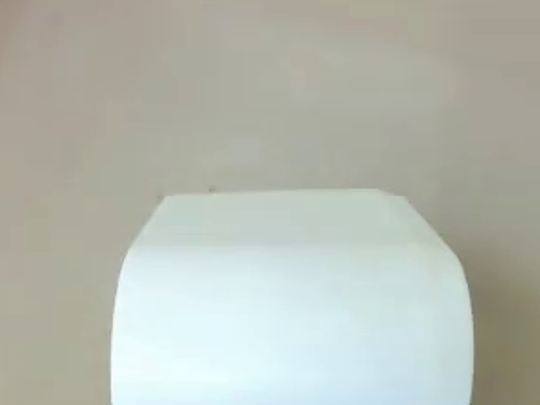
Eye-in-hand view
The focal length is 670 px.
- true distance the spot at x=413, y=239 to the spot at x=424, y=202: 0.205 m
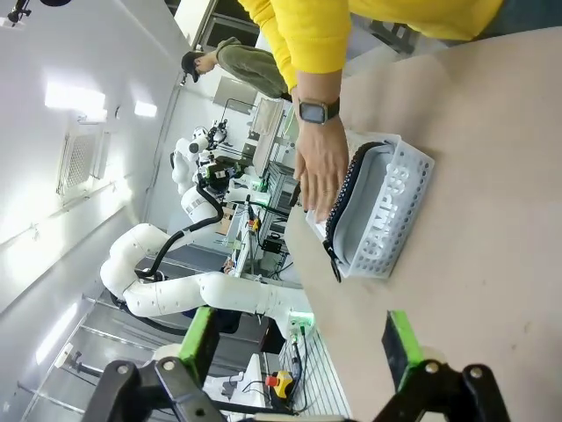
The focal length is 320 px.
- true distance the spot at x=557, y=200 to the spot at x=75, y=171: 3.026 m
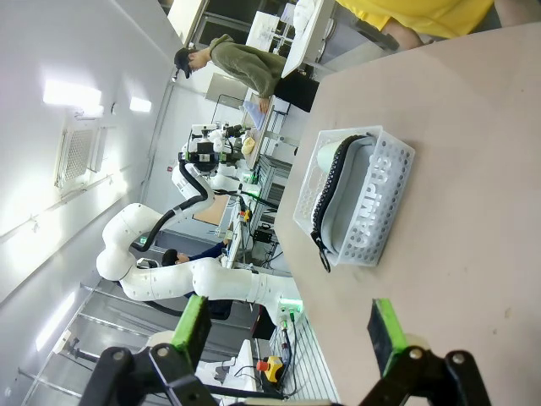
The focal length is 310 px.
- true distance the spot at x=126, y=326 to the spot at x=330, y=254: 2.978 m
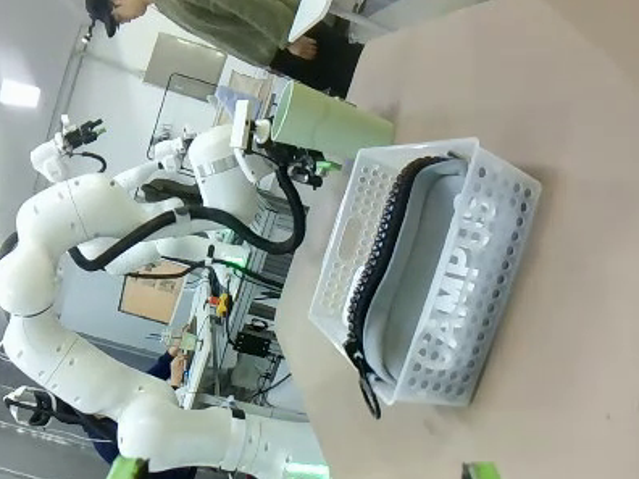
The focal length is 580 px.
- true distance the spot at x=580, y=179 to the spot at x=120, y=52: 4.842 m
